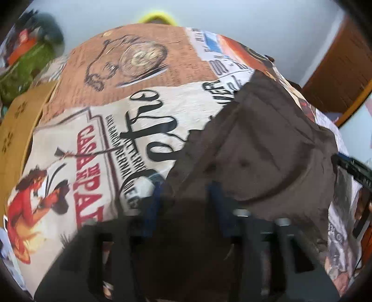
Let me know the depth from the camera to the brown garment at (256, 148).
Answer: 5.9 in
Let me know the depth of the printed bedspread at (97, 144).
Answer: 7.5 in
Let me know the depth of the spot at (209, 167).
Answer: 5.1 in
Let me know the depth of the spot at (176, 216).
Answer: 4.1 in
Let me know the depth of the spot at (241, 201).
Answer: 4.7 in
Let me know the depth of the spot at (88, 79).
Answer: 10.0 in
